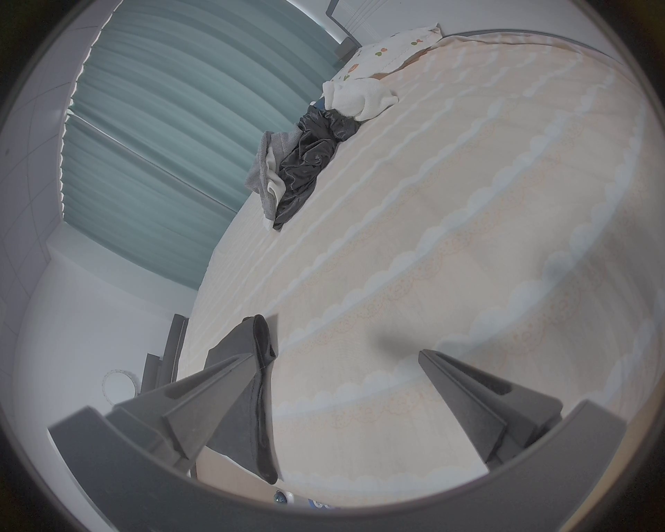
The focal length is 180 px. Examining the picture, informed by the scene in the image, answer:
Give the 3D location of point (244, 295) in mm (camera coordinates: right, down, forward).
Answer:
(-199, 68, 382)

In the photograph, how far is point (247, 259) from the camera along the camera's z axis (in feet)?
1.58

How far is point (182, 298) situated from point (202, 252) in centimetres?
89.4

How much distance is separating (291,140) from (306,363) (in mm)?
429

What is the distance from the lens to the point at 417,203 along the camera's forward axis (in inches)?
6.16

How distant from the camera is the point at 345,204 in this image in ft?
0.80

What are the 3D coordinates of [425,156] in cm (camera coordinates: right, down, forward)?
(10.6, -12.5, 17.1)

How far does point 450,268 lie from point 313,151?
1.178 feet

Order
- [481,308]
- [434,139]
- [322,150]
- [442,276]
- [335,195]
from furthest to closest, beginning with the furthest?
[322,150] > [335,195] > [434,139] > [442,276] > [481,308]

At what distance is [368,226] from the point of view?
0.628 ft

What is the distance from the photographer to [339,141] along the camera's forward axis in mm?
381

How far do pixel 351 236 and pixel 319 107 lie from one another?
352mm

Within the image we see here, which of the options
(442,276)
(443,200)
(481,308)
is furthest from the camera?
(443,200)

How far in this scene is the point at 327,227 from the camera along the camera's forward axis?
0.825 feet

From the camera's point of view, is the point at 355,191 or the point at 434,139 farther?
the point at 355,191

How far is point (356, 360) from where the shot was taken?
0.14 meters

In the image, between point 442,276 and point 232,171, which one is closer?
point 442,276

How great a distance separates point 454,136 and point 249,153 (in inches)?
64.14

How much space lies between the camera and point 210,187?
1.41 metres

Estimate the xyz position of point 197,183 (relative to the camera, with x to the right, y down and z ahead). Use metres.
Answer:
(-1.248, -0.765, 1.341)

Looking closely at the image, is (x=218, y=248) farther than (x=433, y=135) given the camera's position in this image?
Yes

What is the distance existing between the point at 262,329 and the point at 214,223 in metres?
1.94

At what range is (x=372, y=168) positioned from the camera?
0.23 m
